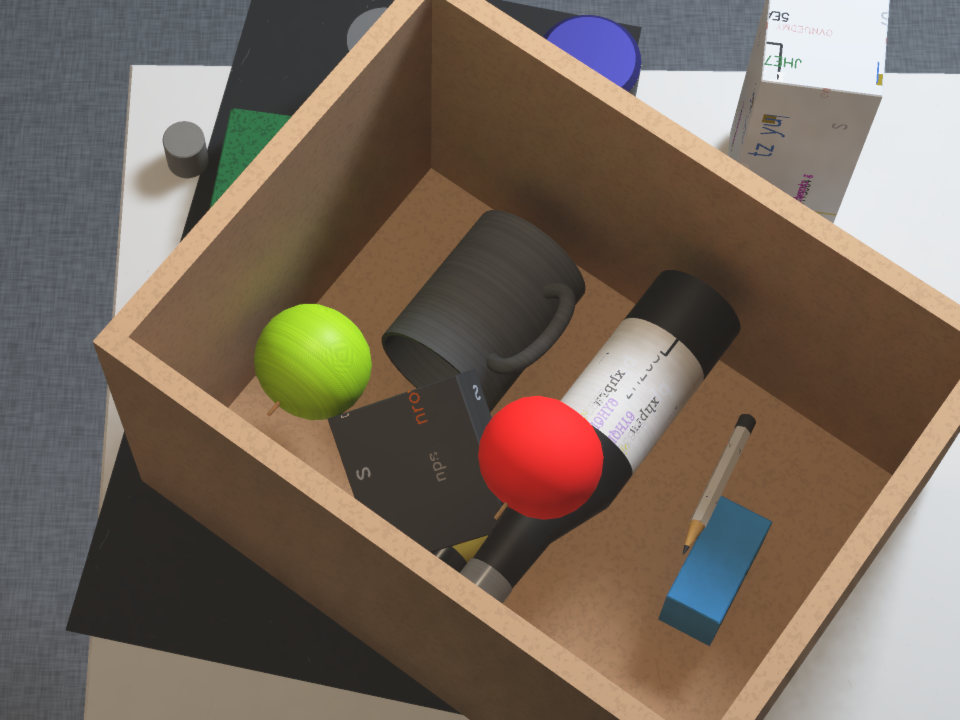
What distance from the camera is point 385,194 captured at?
140.0 cm

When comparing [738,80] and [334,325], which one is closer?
[334,325]

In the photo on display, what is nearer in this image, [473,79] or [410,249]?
[473,79]

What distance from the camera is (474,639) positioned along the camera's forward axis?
1145 millimetres

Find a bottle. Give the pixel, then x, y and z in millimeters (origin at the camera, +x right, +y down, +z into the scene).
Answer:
(621, 410), at (81, 29, 1242)

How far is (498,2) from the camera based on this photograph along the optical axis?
150.6 cm

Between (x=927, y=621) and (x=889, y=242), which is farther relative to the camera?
(x=889, y=242)

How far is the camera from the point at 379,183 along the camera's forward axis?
4.514 feet

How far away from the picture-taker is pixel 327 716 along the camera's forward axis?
4.289 feet

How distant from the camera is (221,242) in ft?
3.931

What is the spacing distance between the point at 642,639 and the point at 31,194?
3.889 ft

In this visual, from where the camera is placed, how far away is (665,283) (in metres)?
1.284

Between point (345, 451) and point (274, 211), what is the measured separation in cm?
15.2

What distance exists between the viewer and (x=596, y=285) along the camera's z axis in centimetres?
142.0

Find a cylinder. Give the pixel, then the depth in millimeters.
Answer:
(185, 149), 1421 millimeters

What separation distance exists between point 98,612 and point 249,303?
0.214m

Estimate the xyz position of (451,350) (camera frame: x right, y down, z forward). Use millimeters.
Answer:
(-17, -6, 1310)

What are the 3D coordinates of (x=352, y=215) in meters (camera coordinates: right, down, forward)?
(-0.081, -0.091, 1.367)
